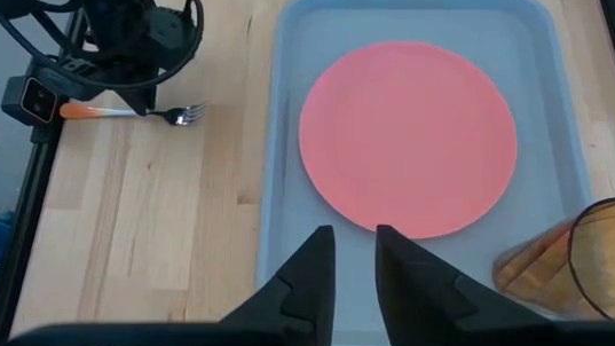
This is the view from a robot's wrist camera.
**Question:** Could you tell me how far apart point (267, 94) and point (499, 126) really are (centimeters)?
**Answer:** around 28.5 centimeters

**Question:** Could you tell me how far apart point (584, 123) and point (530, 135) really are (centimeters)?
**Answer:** around 7.1 centimeters

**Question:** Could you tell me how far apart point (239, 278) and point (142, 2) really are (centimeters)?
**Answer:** around 29.9 centimeters

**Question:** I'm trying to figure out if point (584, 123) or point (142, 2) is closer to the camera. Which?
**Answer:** point (142, 2)

